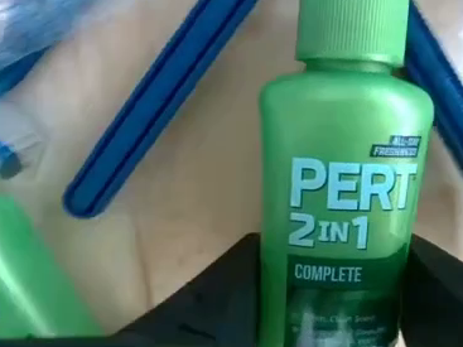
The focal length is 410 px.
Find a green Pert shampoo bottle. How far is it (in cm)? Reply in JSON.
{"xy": [348, 116], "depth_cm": 7.6}
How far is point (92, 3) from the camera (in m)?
0.10
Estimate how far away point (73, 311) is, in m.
0.10
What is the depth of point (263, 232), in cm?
8.9
